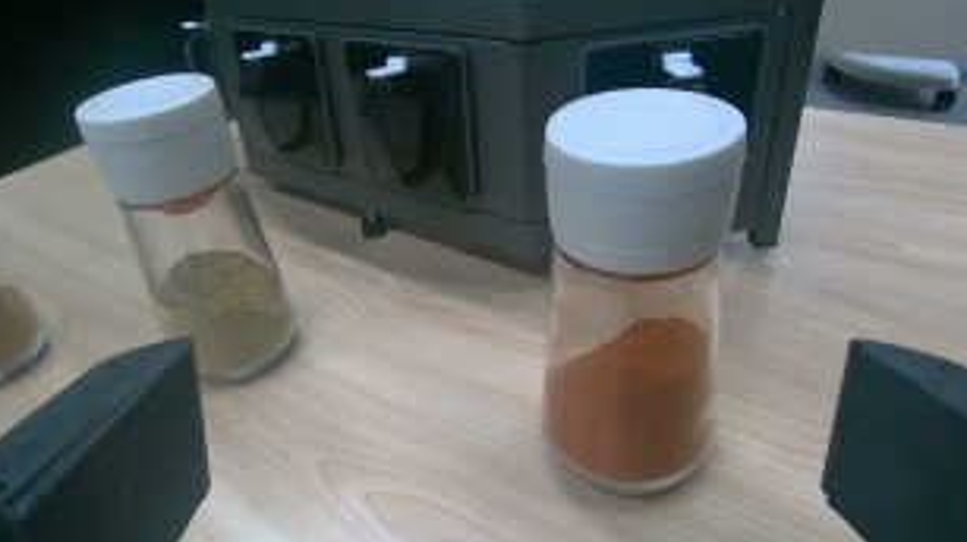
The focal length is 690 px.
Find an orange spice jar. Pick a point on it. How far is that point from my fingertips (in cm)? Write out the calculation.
Where the fingertips would meet: at (506, 360), depth ≈ 11.2 cm
Orange spice jar: at (647, 146), depth ≈ 19.5 cm
Ahead = object depth - fingertip depth = 19.5 - 11.2 = 8.3 cm
Right of the fingertips ≈ 4.7 cm
Down from the fingertips ≈ -5.6 cm
Distance = √(ahead² + right² + down²) = √(8.3² + 4.7² + (-5.6)²) = 11.1 cm
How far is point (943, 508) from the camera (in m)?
0.078
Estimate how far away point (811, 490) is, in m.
0.259
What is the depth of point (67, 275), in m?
0.461
